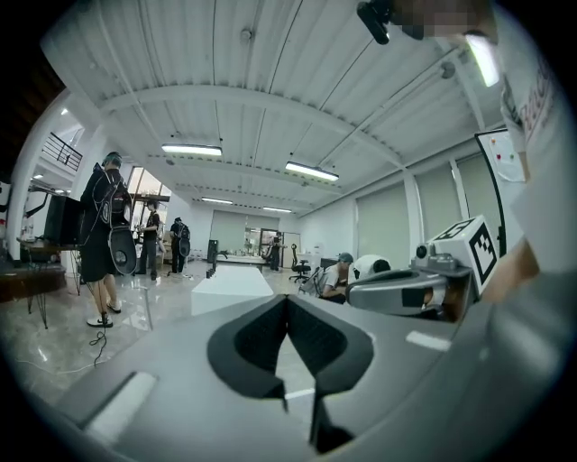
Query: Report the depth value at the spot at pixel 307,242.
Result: Depth: 5133 millimeters.
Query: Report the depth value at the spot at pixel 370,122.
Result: Depth: 1478 millimeters.
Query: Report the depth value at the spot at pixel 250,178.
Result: Depth: 3609 millimeters.
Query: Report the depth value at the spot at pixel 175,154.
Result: Depth: 2370 millimeters.
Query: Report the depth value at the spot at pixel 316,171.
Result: Depth: 2489 millimeters.
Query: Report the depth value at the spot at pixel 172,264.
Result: Depth: 2899 millimeters.
